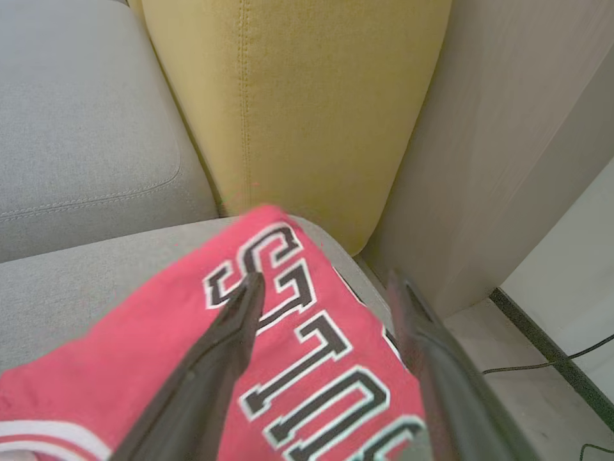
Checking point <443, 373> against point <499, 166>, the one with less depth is point <443, 373>.
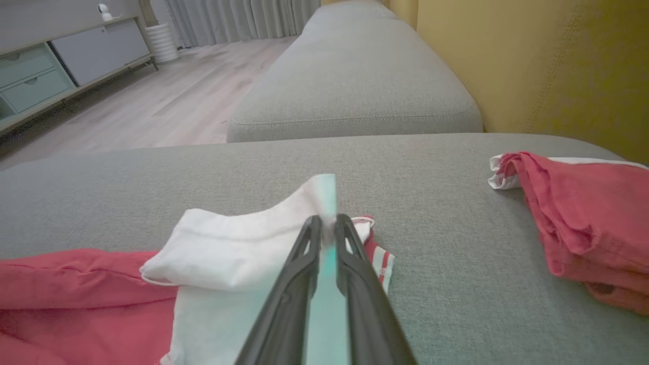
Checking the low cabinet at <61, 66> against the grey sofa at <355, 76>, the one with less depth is the grey sofa.
